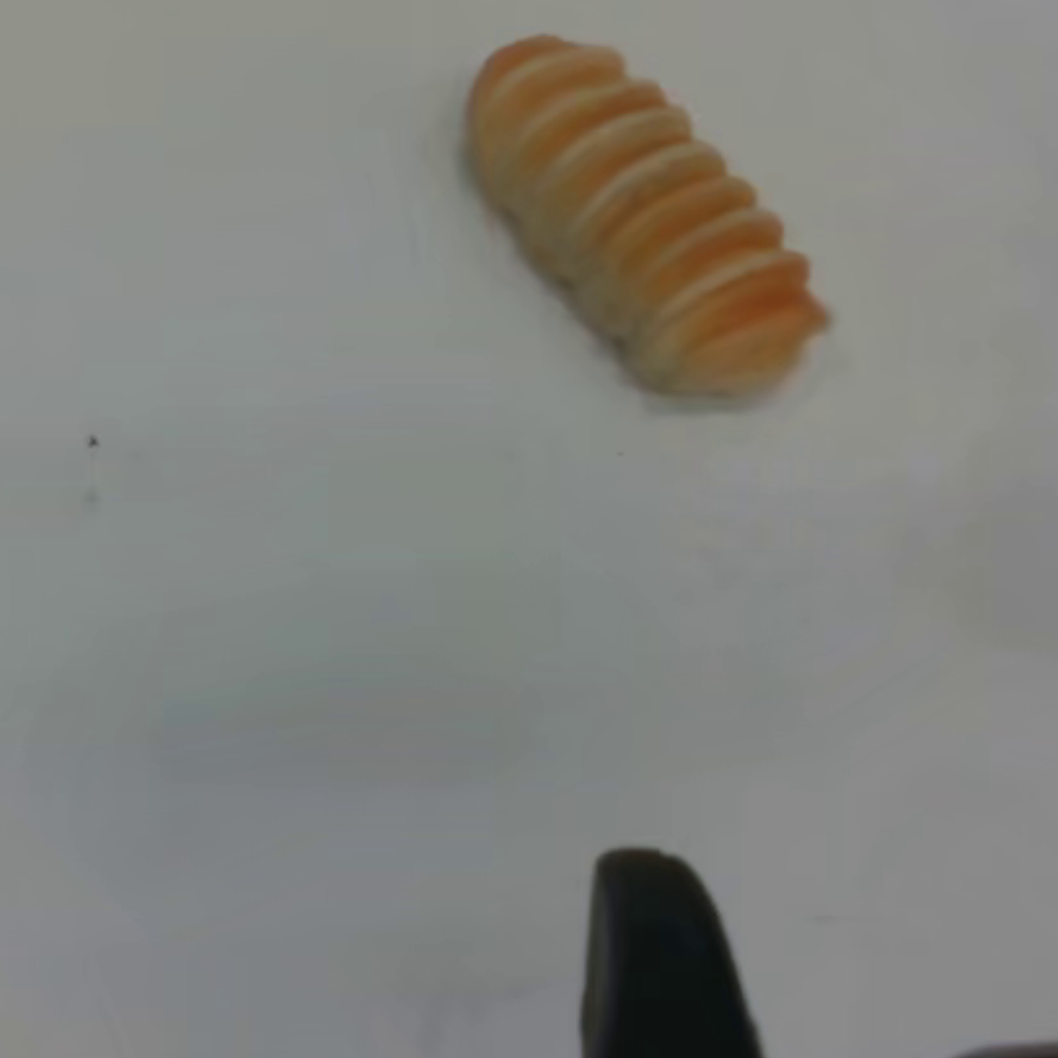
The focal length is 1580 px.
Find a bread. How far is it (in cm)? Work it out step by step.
Position in the image: (629, 210)
Edge pixels: (492, 56), (781, 380)
Span in pixels = sqrt((781 - 492)^2 + (380 - 56)^2) = 434 px
Real span ≈ 12.6 cm
Distance from the camera = focal length * real span / span in pixels = 1580 * 12.6 / 434 = 45.9 cm
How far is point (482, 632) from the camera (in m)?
0.426
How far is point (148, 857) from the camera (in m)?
0.397
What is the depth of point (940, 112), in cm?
51.9
